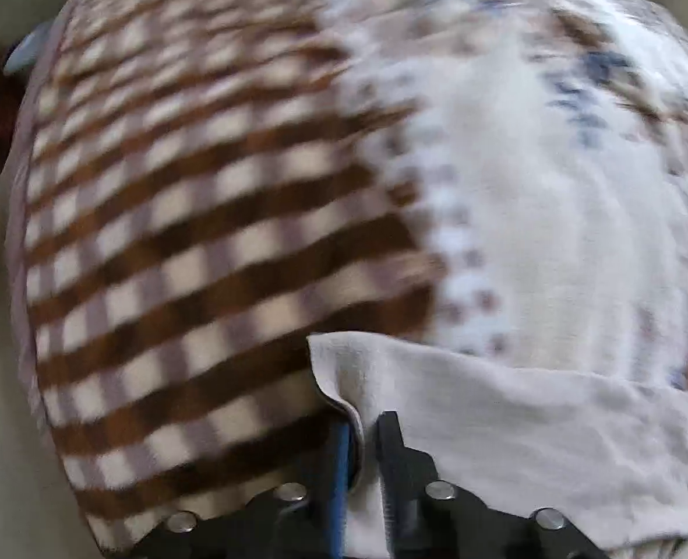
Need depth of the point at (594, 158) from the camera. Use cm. 17.2 cm
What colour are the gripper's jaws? The gripper's jaws are mostly black.
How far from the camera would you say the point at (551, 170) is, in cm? 16.1 cm
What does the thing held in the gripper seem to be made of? It seems to be made of soft woven or knitted fabric.
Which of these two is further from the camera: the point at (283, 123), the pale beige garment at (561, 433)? the point at (283, 123)
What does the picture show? A gripper is holding the edge of a piece of pale cloth above a surface covered with patterned fabric.
